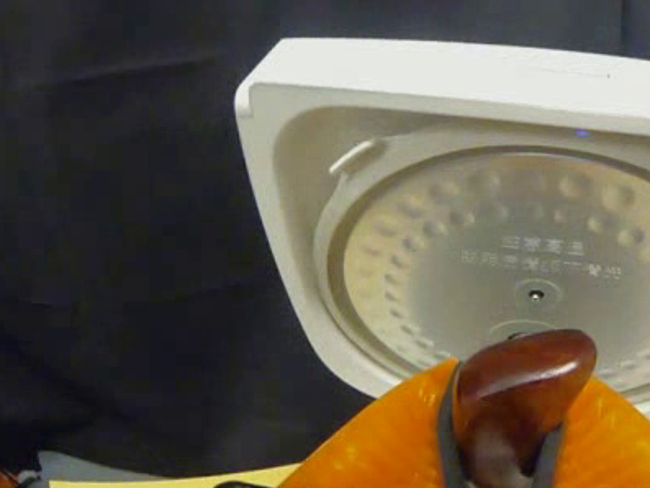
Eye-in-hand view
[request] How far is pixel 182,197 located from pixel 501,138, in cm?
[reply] Around 72.1 cm.
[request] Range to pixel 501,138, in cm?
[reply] Depth: 15.7 cm.
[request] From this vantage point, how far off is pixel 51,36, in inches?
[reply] About 25.7 in.
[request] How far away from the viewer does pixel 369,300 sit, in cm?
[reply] It's about 24.1 cm away.
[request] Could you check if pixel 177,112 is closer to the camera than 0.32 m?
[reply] No
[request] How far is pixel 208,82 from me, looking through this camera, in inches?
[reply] 29.2 in from the camera.
